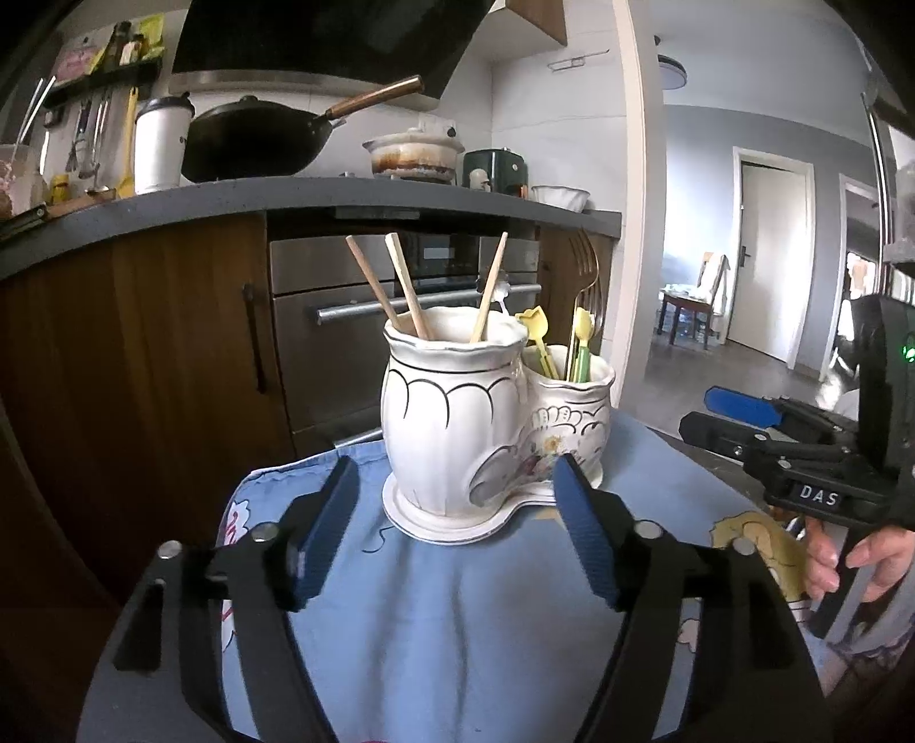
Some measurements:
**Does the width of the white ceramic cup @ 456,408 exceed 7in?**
No

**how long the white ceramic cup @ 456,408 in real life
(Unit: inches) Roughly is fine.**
Approximately 6in

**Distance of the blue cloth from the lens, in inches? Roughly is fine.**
Approximately 6in

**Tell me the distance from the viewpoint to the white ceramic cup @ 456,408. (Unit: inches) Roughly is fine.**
Approximately 7in

